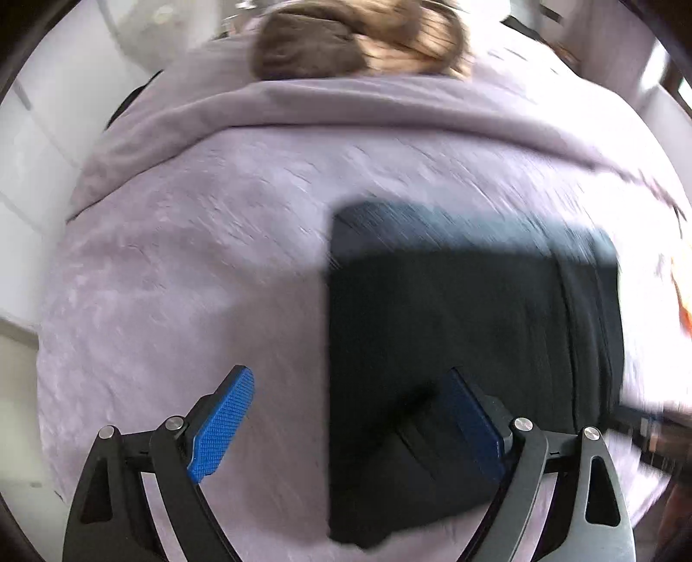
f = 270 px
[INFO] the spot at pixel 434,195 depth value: 19.7 centimetres
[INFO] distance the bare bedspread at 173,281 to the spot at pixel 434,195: 23.9 centimetres
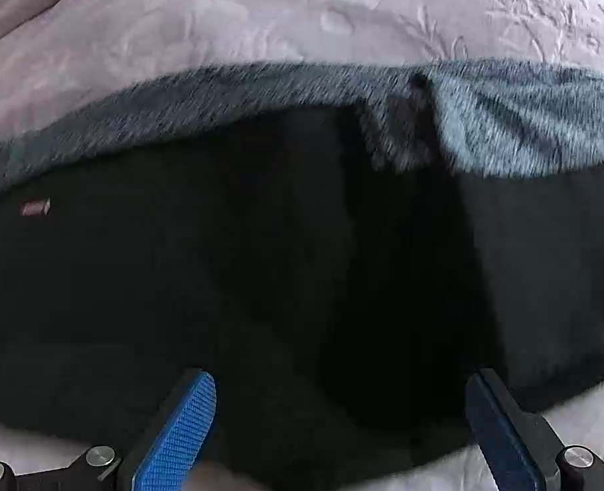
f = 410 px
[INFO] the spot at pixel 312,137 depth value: 18.4 centimetres
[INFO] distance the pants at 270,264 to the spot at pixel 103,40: 21.4 centimetres
